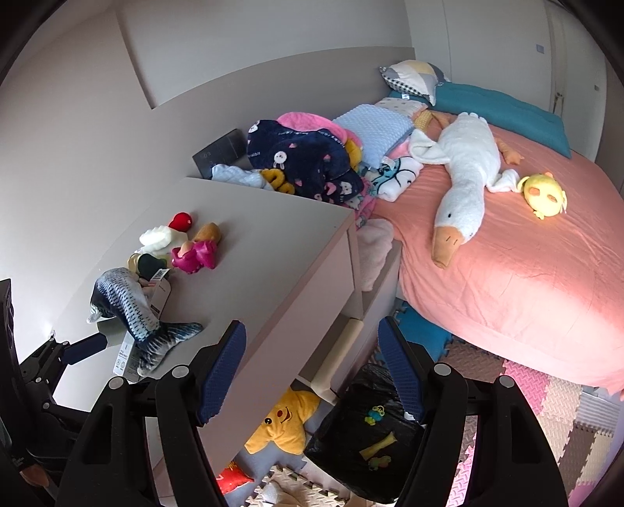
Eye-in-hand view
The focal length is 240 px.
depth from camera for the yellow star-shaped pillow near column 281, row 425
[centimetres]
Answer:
69.3 cm
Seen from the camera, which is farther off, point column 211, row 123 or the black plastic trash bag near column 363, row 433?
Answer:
the black plastic trash bag near column 363, row 433
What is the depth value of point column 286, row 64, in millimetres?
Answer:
641 mm
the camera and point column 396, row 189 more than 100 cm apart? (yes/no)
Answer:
no
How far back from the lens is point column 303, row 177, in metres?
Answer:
0.521 m
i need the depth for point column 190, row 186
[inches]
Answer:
19.5 in
